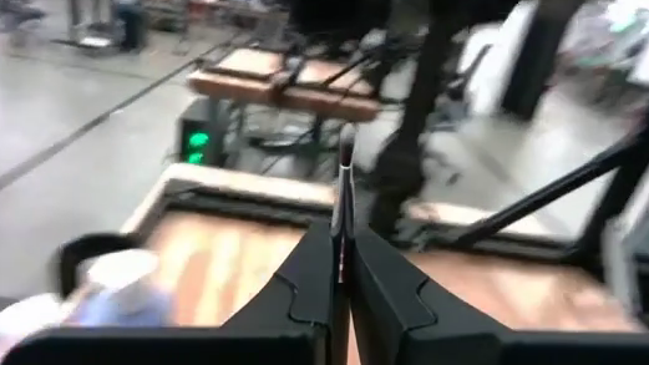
Q1. What distance is point x=304, y=109 from the camera at? [m]
A1. 1.64 m

Q2. Between point x=82, y=56 and point x=173, y=96, which is further from where the shot was taken?
A2. point x=82, y=56

Q3. I'd like the distance from the camera to point x=227, y=218. [m]
A3. 0.67 m

Q4. What depth would a depth sensor at the camera report for point x=435, y=228? [m]
A4. 0.73 m

Q5. depth of point x=535, y=162
[m]
A5. 4.35 m

Q6. Point x=74, y=44 — depth? [m]
A6. 5.17 m

